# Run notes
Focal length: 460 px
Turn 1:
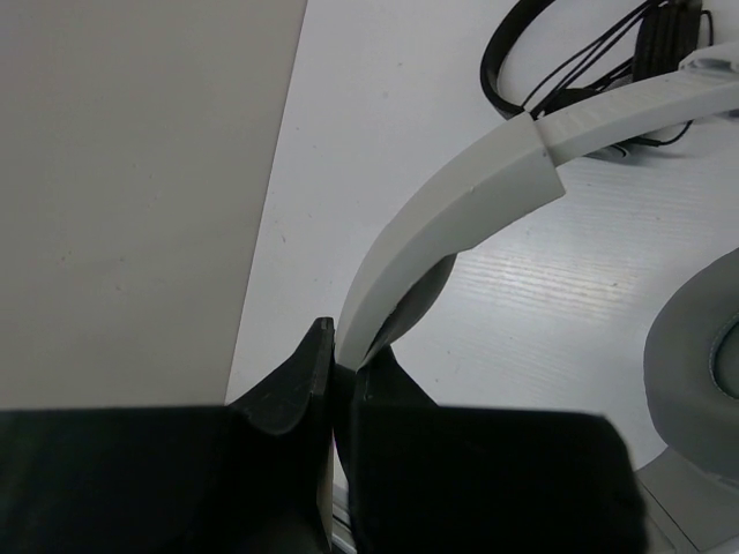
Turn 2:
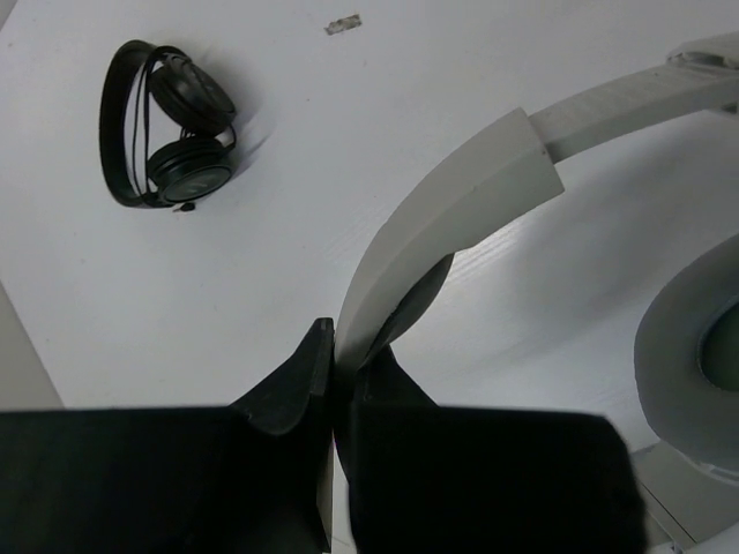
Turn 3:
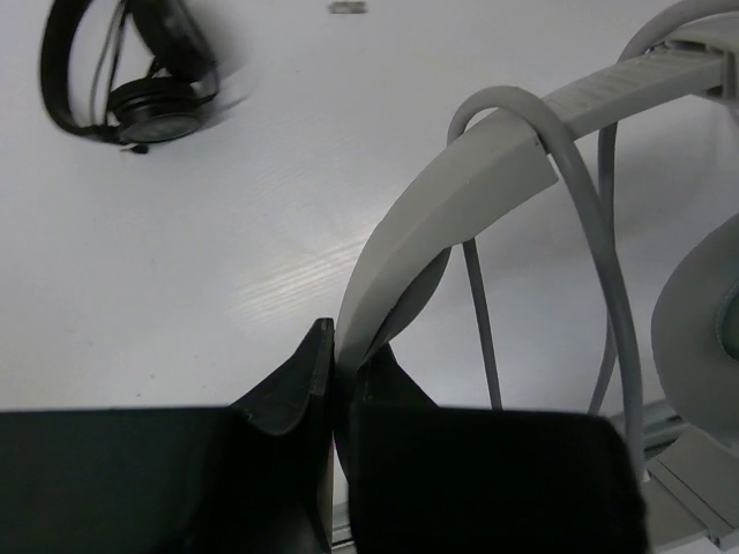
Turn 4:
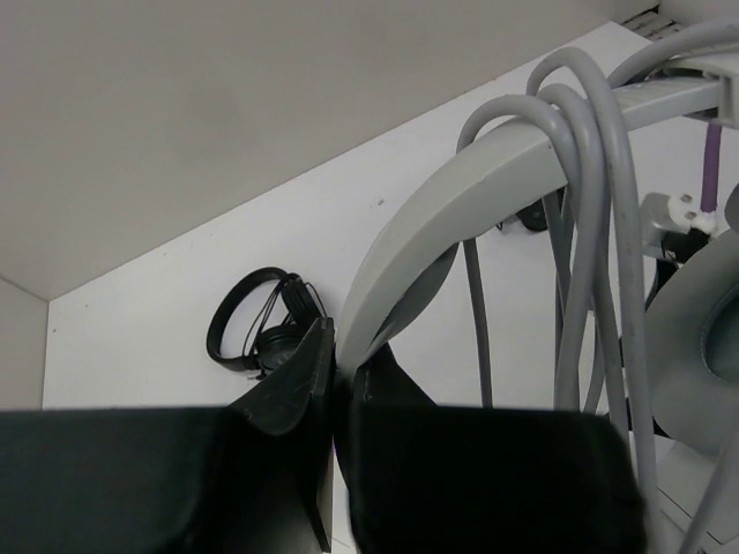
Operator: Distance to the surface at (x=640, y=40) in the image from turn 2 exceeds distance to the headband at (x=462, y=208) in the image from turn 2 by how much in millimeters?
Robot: 199
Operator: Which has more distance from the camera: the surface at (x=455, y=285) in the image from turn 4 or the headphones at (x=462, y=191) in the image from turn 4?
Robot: surface at (x=455, y=285) in the image from turn 4
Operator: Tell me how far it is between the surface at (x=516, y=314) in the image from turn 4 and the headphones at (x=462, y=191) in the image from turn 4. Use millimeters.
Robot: 486
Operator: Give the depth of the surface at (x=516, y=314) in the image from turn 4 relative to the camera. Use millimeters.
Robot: 538
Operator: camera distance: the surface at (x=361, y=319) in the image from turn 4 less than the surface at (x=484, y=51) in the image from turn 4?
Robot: yes
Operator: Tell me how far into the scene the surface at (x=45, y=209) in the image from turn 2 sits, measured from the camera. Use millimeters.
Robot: 531
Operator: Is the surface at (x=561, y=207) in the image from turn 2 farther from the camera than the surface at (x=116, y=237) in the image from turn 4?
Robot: no
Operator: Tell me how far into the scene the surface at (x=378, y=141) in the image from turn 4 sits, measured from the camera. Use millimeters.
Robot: 776
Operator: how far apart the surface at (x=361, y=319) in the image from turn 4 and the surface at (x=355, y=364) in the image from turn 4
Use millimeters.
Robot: 12
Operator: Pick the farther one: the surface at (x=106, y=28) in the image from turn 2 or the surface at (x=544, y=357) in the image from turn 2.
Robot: surface at (x=106, y=28) in the image from turn 2
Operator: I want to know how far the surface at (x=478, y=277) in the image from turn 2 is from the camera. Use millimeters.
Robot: 340
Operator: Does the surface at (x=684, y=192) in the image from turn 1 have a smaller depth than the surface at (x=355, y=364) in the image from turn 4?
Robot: no
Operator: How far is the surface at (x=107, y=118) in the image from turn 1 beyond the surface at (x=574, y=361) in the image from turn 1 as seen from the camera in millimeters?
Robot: 71
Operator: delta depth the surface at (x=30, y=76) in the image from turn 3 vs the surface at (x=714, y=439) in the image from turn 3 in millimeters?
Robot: 253
